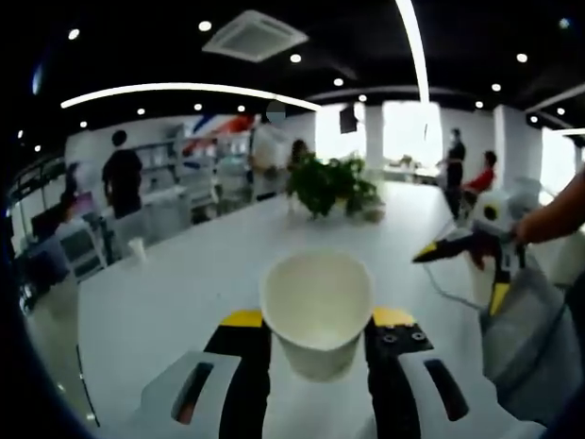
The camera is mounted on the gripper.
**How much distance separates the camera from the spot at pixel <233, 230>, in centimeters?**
Approximately 87.5cm

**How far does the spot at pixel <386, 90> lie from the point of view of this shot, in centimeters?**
Approximately 352.7cm

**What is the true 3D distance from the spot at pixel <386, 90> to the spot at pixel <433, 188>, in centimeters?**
Approximately 351.0cm

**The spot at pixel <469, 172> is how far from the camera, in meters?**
Approximately 3.334m

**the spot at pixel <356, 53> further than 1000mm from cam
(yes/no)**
Yes

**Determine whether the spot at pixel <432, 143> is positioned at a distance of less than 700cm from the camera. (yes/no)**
Yes

